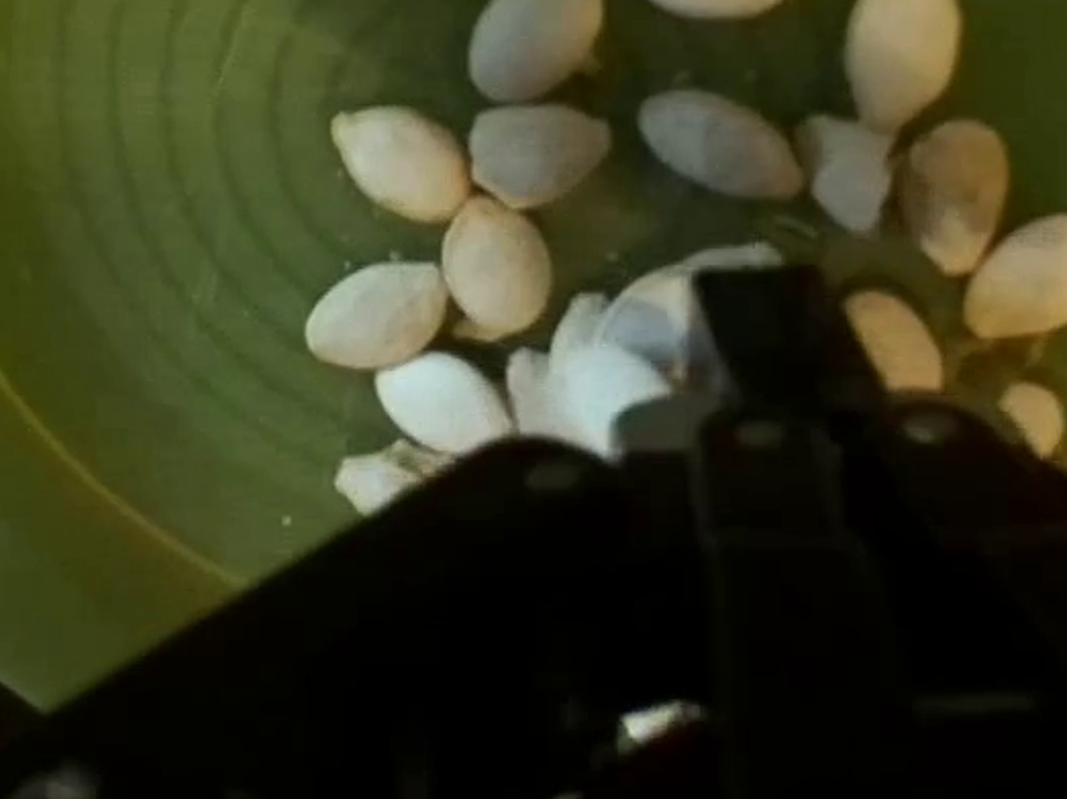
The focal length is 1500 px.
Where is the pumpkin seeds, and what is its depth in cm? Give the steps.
Pixel: (721, 147)
Edges: (644, 106), (800, 185)
Apparent size = √((800 - 644)² + (185 - 106)²) = 175 px
True size ≈ 2.1 cm
Distance = focal length × true size / apparent size = 1500 × 2.1 / 175 = 18.0 cm
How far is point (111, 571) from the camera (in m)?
0.203
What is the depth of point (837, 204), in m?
0.175
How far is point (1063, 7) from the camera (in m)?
0.169
